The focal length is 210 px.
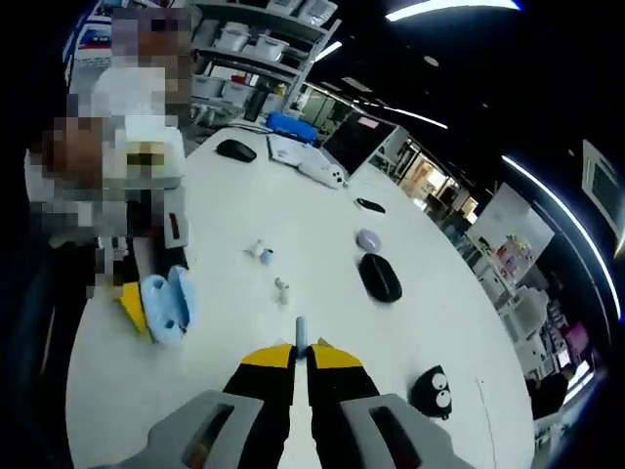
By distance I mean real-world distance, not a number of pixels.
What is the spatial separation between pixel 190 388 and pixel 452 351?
393mm

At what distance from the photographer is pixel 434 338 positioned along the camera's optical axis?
27.2 cm

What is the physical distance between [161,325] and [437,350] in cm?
36.0

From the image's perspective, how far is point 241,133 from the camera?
635 mm

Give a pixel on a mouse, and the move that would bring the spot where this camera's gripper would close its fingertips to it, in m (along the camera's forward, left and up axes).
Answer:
(237,149), offset (0.292, 0.166, 0.279)

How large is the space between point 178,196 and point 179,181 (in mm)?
15

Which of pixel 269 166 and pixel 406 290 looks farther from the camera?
pixel 269 166

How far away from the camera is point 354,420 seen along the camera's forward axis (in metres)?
0.044

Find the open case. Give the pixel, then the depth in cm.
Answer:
(166, 305), 11.8 cm

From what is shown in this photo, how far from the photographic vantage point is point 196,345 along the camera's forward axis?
13.6 cm

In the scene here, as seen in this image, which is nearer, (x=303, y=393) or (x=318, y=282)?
(x=303, y=393)

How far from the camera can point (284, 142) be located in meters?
0.693

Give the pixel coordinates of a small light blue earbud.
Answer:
[302, 330]

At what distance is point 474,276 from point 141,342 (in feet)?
3.586

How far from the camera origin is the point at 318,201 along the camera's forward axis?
44.3 cm

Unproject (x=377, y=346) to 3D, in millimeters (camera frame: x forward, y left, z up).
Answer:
(217, -87, -119)

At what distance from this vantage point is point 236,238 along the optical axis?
248 mm

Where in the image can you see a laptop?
(356, 145)

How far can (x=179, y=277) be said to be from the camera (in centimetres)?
12.3

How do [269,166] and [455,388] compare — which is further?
[269,166]

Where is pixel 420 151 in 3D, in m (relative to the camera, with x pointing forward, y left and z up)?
(4.840, -3.348, 2.760)
